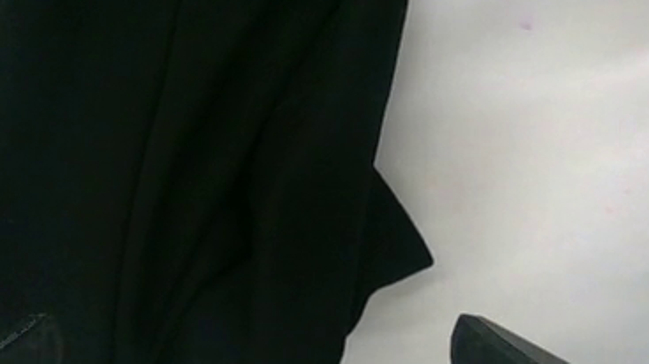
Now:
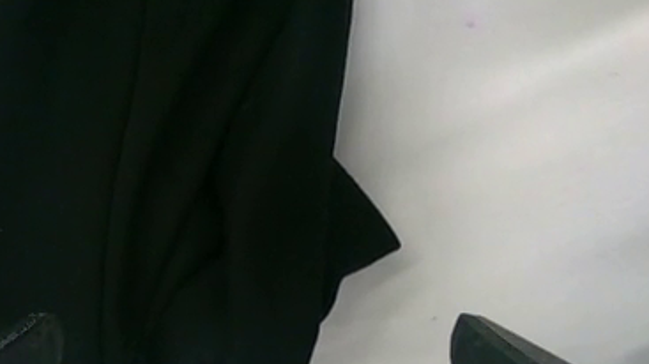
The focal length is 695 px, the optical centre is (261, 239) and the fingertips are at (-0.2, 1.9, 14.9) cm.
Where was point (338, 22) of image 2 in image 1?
[391, 18]
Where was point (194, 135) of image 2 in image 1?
[227, 131]
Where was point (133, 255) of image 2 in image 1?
[153, 255]
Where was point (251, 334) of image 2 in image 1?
[272, 349]
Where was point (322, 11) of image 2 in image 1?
[377, 7]
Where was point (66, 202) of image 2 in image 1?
[84, 194]
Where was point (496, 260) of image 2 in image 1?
[534, 281]
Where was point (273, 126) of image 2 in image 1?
[313, 129]
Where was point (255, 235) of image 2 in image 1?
[285, 245]
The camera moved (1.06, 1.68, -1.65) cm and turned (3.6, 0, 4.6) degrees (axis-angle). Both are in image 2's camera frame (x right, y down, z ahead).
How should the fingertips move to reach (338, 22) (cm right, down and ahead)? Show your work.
Same point in image 1: (391, 18)
Lens distortion: small
Corrected for the turn = (391, 18) rotated by (-3.6, 0, -4.6) degrees = (373, 56)
Disparity in x = 373 - 338 = 35 px
Pixels from centre = 373 - 261 = 112 px
Depth = (focal length * move right - pixels from centre * move ahead) / disparity = (695 * 1.06 - 112 * (-1.65)) / 35 = (736.7 - (-184.8)) / 35 = 921.5 / 35 = 26.3 cm
Right of the camera = (x - centre x) * depth / focal length = (338 - 261) * 26.3 / 695 = 2.9 cm
Down from the camera = (y - centre y) * depth / focal length = (22 - 239) * 26.3 / 695 = -8.2 cm
From the fingertips = (right, down, depth) - fingertips = (2.9, -8.2, 26.3) - (-0.2, 1.9, 14.9) = (3.1, -10.1, 11.4) cm
Would closing now pinch that exact spot? no
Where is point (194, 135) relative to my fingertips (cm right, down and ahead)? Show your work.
Same point in image 1: (227, 131)
Lens distortion: small
Corrected for the turn = (227, 131) rotated by (-3.6, 0, -4.6) degrees = (221, 178)
Disparity in y = 178 - 135 = 43 px
Pixels from centre = 178 - 239 = -61 px
Depth = (focal length * move down - pixels from centre * move ahead) / disparity = (695 * 1.68 - (-61) * (-1.65)) / 43 = (1167.6 - 100.65) / 43 = 1066.95 / 43 = 24.8 cm
Right of the camera = (x - centre x) * depth / focal length = (194 - 261) * 24.8 / 695 = -2.4 cm
Down from the camera = (y - centre y) * depth / focal length = (135 - 239) * 24.8 / 695 = -3.7 cm
From the fingertips = (right, down, depth) - fingertips = (-2.4, -3.7, 24.8) - (-0.2, 1.9, 14.9) = (-2.2, -5.6, 9.9) cm
Would closing now pinch that exact spot? no
